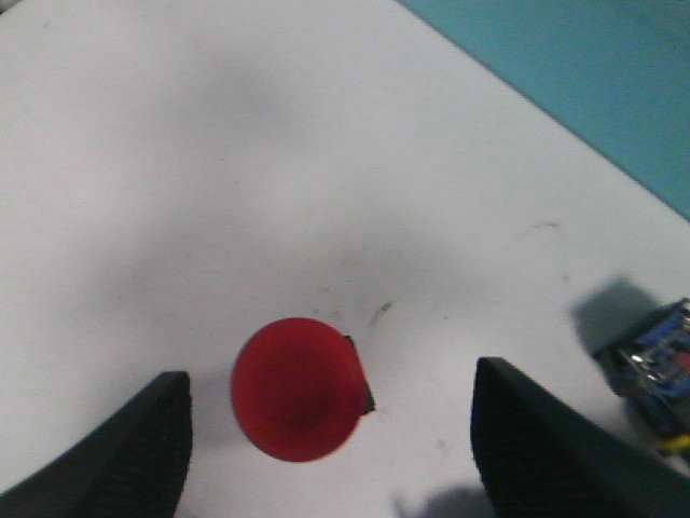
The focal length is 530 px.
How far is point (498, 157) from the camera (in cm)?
24.2
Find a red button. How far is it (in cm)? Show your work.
Location: (298, 383)
Opposite edges: (275, 321), (320, 456)
Span in the image = √((320 − 275)² + (456 − 321)²) = 142 px
Physical span ≈ 4.2 cm
Distance from the camera = focal length × physical span / span in the image = 530 × 4.2 / 142 = 15.7 cm
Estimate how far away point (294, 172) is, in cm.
24.8
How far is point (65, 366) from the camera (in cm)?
22.6
